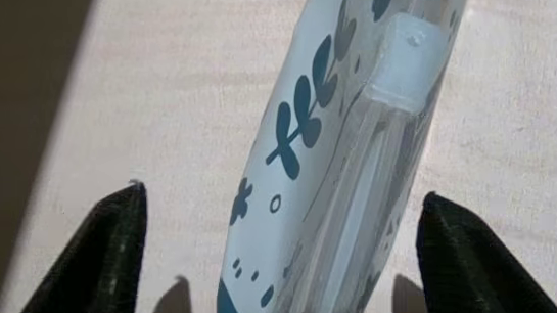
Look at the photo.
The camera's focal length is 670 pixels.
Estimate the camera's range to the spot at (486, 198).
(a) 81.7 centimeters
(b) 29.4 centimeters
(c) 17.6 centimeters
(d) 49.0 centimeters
(c) 17.6 centimeters
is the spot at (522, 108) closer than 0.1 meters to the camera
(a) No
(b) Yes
(a) No
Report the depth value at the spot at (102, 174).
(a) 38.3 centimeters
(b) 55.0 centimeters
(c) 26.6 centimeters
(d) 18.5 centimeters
(d) 18.5 centimeters
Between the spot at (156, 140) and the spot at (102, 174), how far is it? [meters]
0.018 meters.
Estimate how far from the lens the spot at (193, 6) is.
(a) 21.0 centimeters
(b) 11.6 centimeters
(a) 21.0 centimeters
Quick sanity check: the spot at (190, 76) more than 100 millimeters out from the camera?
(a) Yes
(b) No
(a) Yes
